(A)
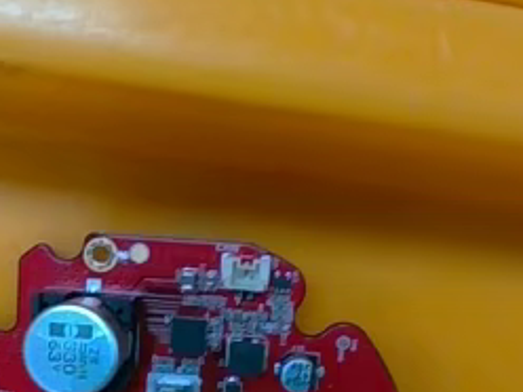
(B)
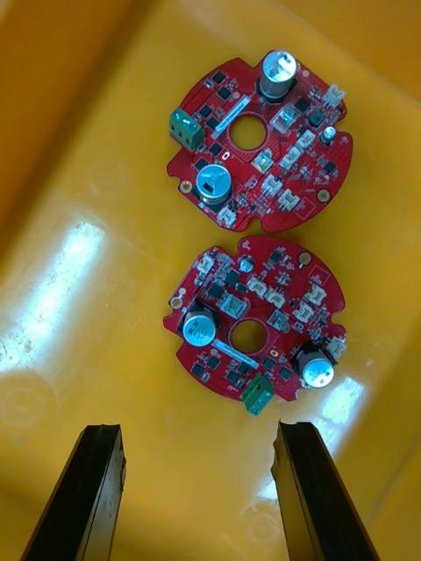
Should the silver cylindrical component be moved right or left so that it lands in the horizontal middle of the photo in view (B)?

Left

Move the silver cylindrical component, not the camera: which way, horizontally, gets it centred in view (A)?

Right

